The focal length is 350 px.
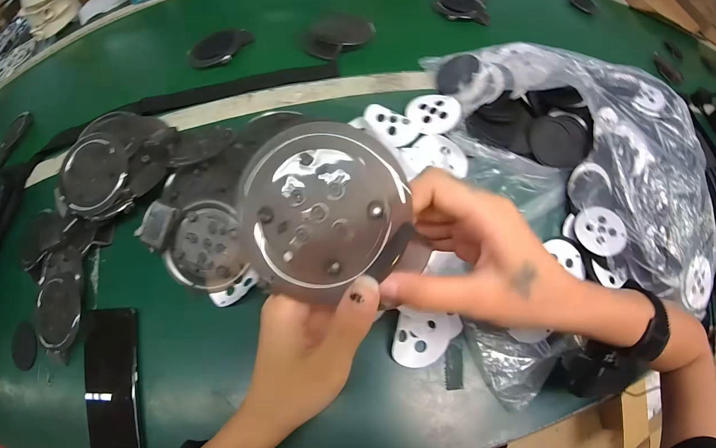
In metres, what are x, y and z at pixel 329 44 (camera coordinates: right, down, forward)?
(-0.036, -0.243, 0.426)

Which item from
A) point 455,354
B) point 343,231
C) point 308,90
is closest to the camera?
point 343,231

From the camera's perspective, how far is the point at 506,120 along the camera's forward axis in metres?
0.366

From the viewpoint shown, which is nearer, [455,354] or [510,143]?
[455,354]

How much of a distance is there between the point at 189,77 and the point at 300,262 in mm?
733

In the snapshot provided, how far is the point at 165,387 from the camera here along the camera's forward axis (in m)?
0.259

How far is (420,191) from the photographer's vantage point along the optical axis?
16.8 cm

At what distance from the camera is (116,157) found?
0.294 metres

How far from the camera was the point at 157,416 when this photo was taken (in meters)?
0.245

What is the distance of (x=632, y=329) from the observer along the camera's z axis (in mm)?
174

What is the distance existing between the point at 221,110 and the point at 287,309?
31.6 centimetres

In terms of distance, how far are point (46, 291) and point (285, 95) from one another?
0.373 metres

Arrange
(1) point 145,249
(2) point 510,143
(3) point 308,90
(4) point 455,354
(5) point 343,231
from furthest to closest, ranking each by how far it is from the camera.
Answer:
1. (3) point 308,90
2. (2) point 510,143
3. (1) point 145,249
4. (4) point 455,354
5. (5) point 343,231

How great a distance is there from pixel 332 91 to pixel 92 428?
18.38 inches

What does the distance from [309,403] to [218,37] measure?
508mm

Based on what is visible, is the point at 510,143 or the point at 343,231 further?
the point at 510,143

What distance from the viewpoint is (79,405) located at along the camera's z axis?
0.768 feet

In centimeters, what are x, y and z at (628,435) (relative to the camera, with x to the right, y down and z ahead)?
(73.8, 54.2, 58.3)

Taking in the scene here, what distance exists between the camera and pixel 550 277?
16.5 centimetres

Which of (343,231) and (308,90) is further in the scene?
(308,90)

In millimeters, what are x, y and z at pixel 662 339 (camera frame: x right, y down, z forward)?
(231, 81, 175)

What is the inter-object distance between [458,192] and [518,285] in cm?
5.6

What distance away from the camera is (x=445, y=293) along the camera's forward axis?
168 millimetres
